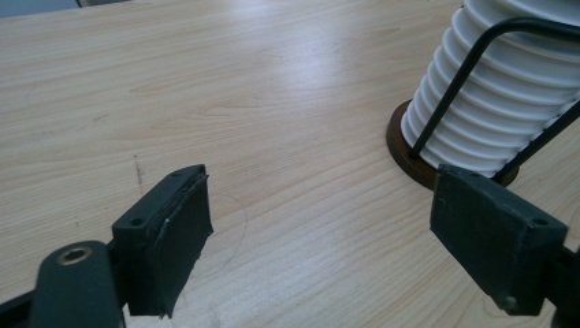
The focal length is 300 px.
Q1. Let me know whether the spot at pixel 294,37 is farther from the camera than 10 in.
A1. yes

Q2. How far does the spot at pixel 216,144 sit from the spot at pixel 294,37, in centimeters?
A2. 17.8 cm

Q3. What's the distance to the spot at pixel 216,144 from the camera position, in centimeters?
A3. 23.7 cm

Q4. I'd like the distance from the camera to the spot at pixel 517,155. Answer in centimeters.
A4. 20.0 cm

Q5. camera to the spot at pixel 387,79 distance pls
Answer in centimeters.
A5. 30.5 cm

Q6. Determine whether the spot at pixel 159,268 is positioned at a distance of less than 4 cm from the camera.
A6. no

